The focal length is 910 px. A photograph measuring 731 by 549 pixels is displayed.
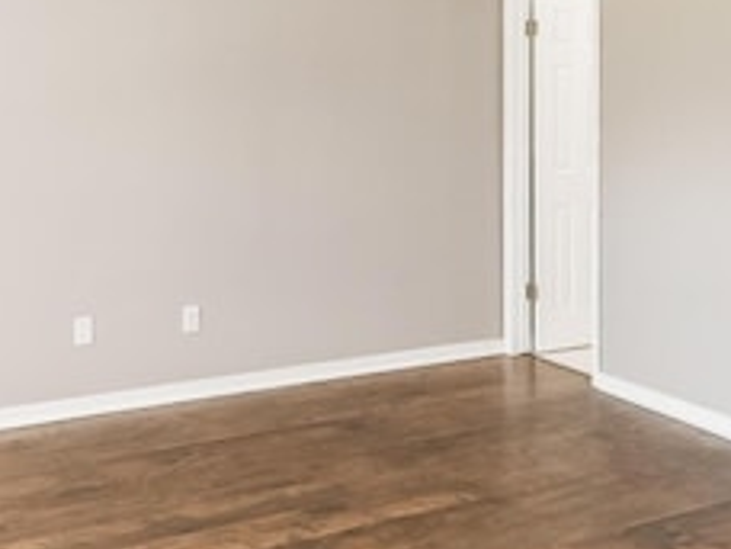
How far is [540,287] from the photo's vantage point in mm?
5360

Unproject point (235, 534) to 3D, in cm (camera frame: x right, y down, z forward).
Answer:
(-44, 83, 313)

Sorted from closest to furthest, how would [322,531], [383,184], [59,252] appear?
[322,531], [59,252], [383,184]

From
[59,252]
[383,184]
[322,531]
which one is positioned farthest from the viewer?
[383,184]

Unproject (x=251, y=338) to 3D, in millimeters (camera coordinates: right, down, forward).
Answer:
(-584, 296, 4582)

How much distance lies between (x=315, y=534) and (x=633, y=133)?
95.9 inches

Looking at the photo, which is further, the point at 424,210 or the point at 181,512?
the point at 424,210

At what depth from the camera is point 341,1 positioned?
4.56m

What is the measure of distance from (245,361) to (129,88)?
1.46 meters

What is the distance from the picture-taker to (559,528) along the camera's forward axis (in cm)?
323

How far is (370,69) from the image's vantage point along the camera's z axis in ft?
15.4

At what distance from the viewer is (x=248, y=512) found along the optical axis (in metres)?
3.30

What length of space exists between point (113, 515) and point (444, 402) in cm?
178

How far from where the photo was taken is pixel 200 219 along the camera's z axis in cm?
435

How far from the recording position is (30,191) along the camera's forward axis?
392 centimetres

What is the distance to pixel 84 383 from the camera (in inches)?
165

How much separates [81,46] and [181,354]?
1535 millimetres

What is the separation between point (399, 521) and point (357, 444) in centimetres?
73

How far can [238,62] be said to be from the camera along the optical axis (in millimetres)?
4326

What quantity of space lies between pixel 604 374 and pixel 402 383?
39.2 inches

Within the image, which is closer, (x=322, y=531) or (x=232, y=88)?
(x=322, y=531)

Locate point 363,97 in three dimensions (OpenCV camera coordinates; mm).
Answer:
(-22, -943, 4703)

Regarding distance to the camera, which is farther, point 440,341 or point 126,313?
point 440,341
